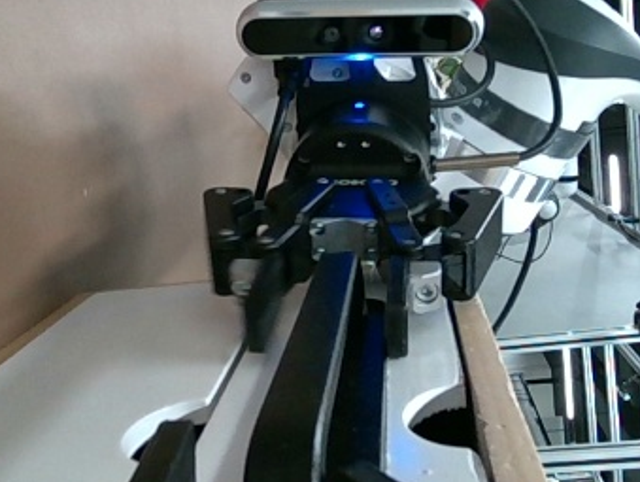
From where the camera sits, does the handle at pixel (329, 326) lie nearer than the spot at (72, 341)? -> Yes
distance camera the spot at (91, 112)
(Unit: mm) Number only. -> 432
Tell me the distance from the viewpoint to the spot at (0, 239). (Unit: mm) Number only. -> 329
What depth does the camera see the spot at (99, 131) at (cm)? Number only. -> 44.2
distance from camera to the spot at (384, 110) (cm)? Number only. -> 33.8
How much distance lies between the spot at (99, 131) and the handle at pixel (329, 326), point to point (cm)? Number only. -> 30.0
